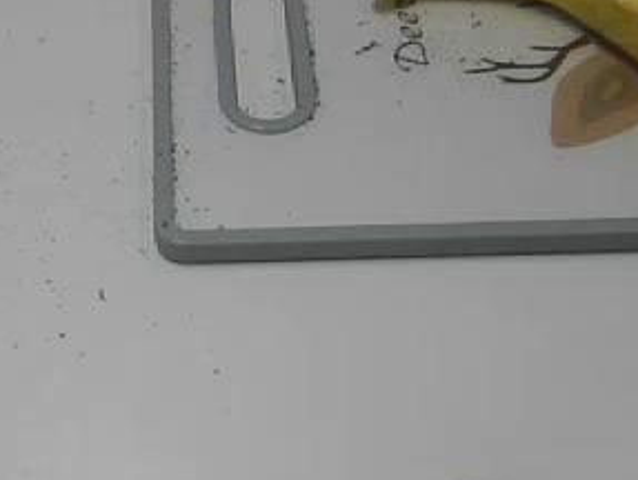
line length the cutting board at (196, 238) to the spot at pixel (52, 392): 79 millimeters
the cutting board at (196, 238) depth from viewpoint: 402 millimeters
the spot at pixel (76, 41)-the spot at pixel (559, 432) closer to camera: the spot at pixel (559, 432)
farther target (the spot at pixel (487, 421), the spot at pixel (143, 172)): the spot at pixel (143, 172)
estimated 3D distance, the spot at pixel (352, 267) to the spot at pixel (143, 172): 93 millimeters
camera-to-spot at pixel (352, 267) distance: 404 millimeters
the spot at pixel (63, 447) camera distance: 352 millimeters
the spot at pixel (52, 392) camera distance: 364 millimeters
